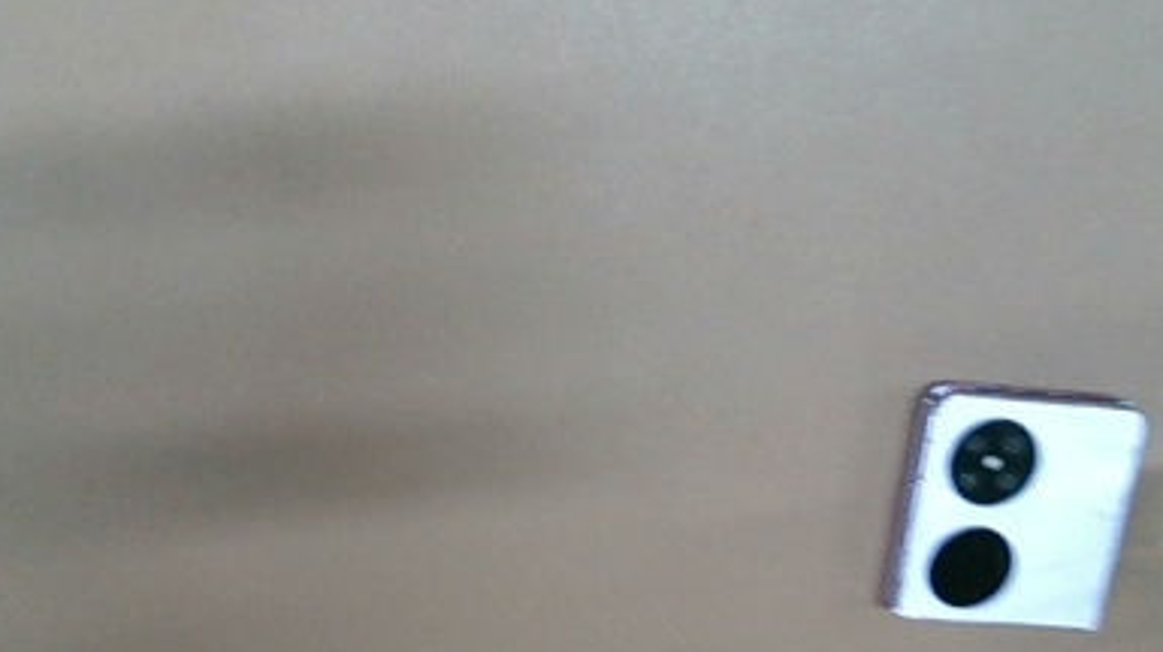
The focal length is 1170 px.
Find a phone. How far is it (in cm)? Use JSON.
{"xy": [1016, 511], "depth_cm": 40.5}
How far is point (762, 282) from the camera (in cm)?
39.1
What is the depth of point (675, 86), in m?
0.372
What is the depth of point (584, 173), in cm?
37.9
